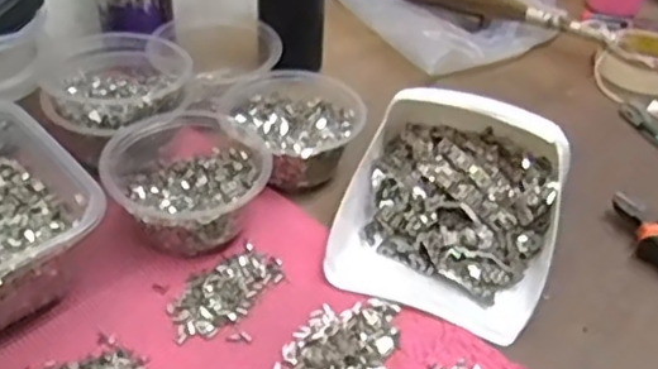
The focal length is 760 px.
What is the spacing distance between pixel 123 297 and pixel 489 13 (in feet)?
1.693

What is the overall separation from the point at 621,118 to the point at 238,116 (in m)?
0.368

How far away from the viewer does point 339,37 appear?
80.4 cm

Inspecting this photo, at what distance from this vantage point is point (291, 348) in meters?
0.486

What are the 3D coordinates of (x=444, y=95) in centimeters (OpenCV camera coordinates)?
(8.8, -6.7, 57.7)

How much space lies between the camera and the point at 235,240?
559 millimetres

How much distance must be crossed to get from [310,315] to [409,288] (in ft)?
0.252

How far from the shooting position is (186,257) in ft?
1.786

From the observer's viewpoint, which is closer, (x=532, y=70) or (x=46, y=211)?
(x=46, y=211)

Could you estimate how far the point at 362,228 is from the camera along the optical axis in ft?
1.866

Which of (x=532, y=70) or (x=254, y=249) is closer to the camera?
(x=254, y=249)

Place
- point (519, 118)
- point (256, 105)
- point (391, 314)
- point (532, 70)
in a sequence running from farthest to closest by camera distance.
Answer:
point (532, 70)
point (256, 105)
point (519, 118)
point (391, 314)

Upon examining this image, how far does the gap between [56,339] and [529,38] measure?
55.9cm

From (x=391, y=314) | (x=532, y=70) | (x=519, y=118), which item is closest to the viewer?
(x=391, y=314)

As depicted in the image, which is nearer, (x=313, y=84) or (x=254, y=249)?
(x=254, y=249)

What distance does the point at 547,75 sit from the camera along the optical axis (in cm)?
78.0

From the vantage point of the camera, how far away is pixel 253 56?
733 millimetres

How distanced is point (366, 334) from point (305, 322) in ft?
0.137

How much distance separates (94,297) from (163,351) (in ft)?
0.226

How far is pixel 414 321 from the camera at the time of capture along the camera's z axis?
1.679ft

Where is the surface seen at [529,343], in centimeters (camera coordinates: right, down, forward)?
(13.6, 10.8, 51.0)

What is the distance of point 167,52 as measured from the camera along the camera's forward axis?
25.51 inches

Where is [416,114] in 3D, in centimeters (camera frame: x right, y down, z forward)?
(7.3, -5.8, 62.9)
